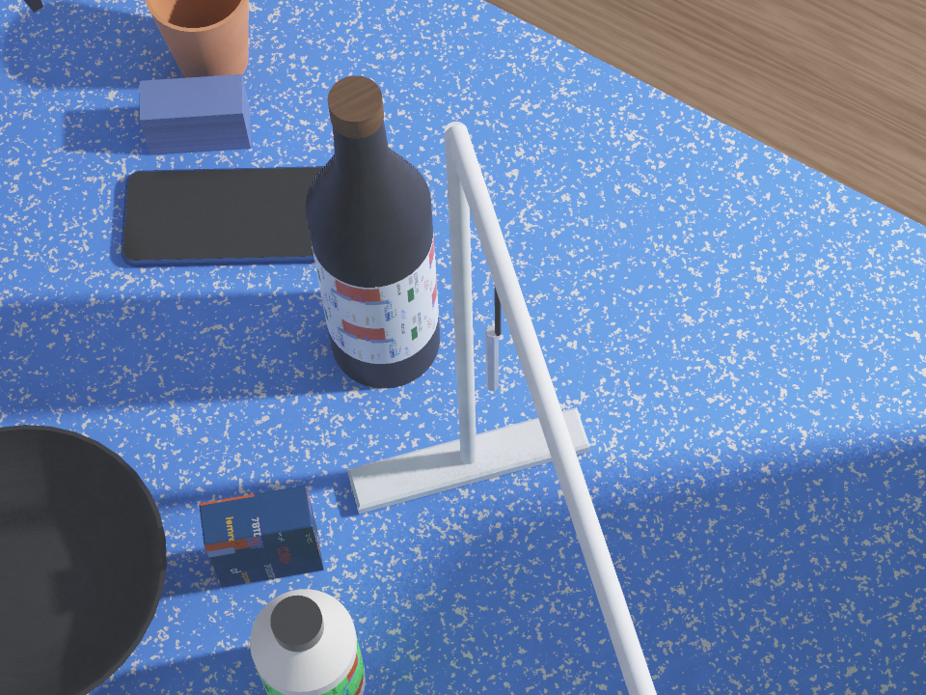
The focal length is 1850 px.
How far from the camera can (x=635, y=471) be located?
4.049 feet

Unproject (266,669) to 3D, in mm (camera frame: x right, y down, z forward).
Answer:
(-115, 189, 1084)

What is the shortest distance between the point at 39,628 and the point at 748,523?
1.533 ft

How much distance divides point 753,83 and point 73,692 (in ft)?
4.701

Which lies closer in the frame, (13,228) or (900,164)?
(13,228)

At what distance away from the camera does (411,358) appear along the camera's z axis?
48.56 inches

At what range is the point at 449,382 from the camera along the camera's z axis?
1265 mm

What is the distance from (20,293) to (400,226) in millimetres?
349

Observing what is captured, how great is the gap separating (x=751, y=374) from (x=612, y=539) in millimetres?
155

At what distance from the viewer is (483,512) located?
1224 millimetres

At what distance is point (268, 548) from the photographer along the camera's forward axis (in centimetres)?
115.4

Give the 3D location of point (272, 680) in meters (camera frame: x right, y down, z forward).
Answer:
(-0.112, 0.195, 1.084)

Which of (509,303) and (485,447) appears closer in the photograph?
(509,303)

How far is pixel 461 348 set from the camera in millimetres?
1066

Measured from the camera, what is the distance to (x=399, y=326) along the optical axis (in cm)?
118.4

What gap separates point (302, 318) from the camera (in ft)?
4.226

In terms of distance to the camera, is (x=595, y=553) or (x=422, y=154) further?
(x=422, y=154)

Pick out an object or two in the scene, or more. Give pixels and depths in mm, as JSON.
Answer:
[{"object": "phone", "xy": [217, 216], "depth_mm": 1315}, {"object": "bottle", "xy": [373, 246], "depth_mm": 1090}]
